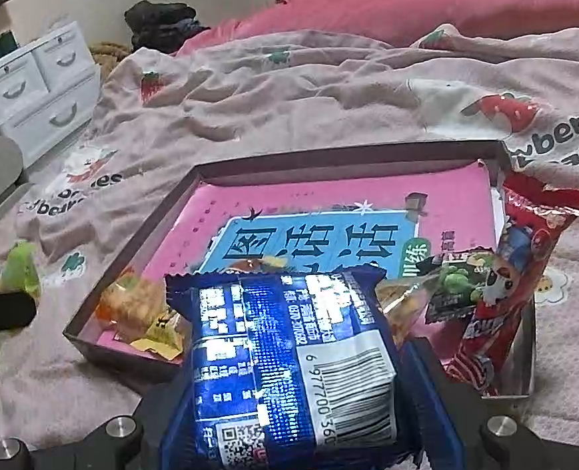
[request] Is the separation between pixel x=464, y=301 and the camera under 90 mm? Reply YES or NO.
[reply] NO
[request] Can you tell me which is farther away, pixel x=70, y=55 or pixel x=184, y=448?
[reply] pixel x=70, y=55
[request] From where this photo was taken, how far away is pixel x=462, y=105?
[reply] about 369 mm
[request] For the log: distance between pixel x=464, y=301 and pixel x=184, y=448?
[reply] about 160 mm
